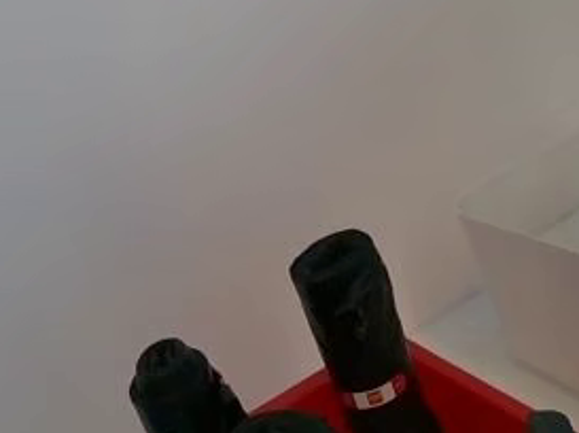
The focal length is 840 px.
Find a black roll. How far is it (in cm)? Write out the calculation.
Pixel: (340, 274)
Edge pixels: (339, 389), (410, 362)
Apparent size = sqrt((410 - 339)^2 + (389 - 362)^2) = 76 px
Physical size: about 3.8 cm
Depth = focal length * physical size / apparent size = 840 * 3.8 / 76 = 42.0 cm
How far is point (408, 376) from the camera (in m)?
0.43
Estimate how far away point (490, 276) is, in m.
0.53
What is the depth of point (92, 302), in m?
0.51
